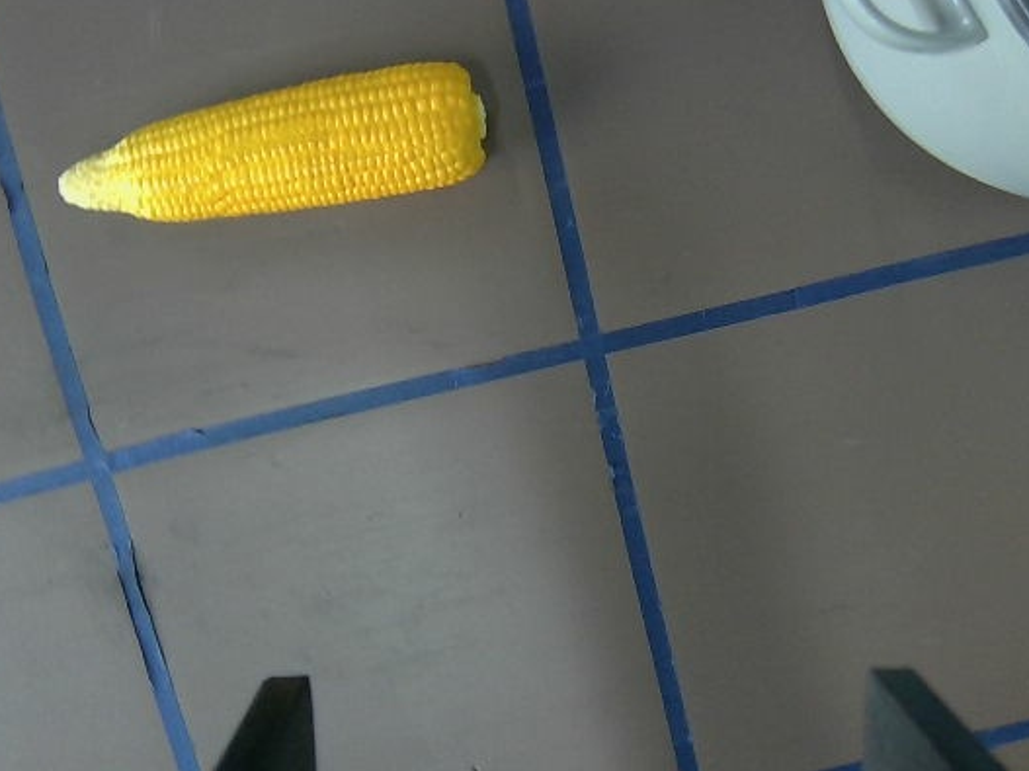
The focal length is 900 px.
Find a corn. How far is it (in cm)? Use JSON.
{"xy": [399, 129], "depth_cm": 36.3}
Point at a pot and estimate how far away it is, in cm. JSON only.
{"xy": [981, 8], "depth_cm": 27.6}
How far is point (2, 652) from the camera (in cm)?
43.5
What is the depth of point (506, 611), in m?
0.44
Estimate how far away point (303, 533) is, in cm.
43.0
